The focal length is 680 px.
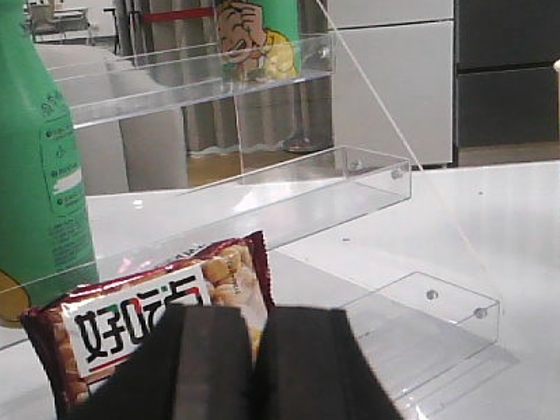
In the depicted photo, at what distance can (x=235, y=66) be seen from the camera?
0.50m

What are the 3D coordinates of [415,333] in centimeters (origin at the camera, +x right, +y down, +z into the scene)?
(10.3, 9.5, 53.1)

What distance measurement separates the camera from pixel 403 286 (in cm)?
60.5

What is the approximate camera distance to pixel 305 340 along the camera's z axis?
0.10 meters

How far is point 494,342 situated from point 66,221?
1.047 ft

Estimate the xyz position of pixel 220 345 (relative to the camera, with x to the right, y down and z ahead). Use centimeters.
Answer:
(-0.9, 2.0, 10.2)

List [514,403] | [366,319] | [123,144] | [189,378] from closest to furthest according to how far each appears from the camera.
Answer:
[189,378], [514,403], [366,319], [123,144]

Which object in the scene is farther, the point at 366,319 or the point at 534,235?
the point at 534,235

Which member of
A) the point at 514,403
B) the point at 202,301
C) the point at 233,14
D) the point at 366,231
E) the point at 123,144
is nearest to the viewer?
the point at 202,301

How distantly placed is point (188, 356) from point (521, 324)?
482 millimetres

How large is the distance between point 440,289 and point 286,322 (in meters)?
0.51

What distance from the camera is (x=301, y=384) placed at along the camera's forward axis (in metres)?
0.09

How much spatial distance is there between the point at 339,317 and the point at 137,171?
5.053 ft

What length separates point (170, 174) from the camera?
166.2cm

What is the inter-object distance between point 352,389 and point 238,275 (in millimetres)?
302

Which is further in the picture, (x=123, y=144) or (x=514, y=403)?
(x=123, y=144)

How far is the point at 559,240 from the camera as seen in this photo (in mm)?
675

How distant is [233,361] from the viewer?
9.9 cm

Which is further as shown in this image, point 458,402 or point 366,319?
point 366,319

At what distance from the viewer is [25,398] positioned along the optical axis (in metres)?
0.49

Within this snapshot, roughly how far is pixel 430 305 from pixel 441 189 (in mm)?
305

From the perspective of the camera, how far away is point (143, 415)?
83 mm

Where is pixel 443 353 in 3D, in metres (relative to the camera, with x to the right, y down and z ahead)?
(0.117, 0.103, 0.501)
